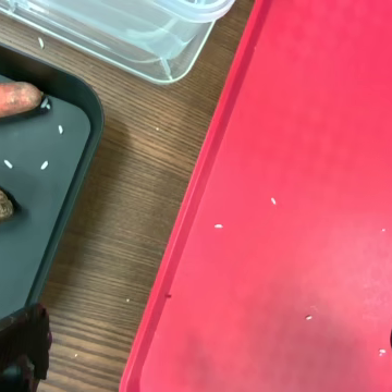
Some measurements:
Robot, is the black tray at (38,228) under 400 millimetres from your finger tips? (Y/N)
Y
